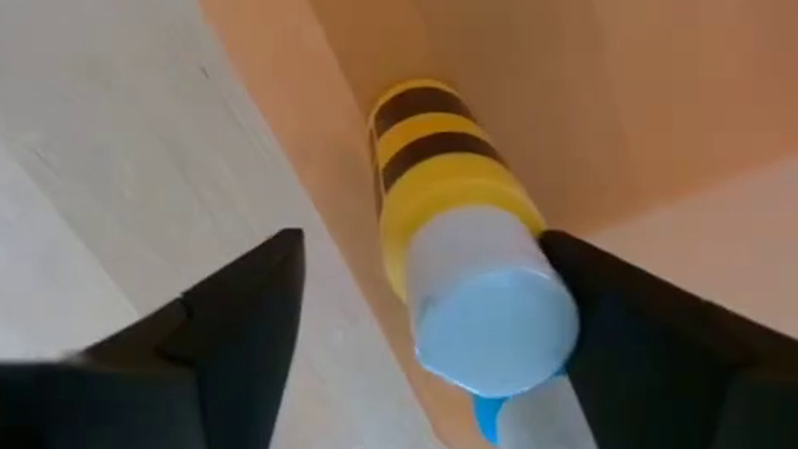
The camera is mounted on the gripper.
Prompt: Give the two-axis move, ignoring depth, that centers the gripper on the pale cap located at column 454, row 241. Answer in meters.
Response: Right 0.003 m; up 0.011 m

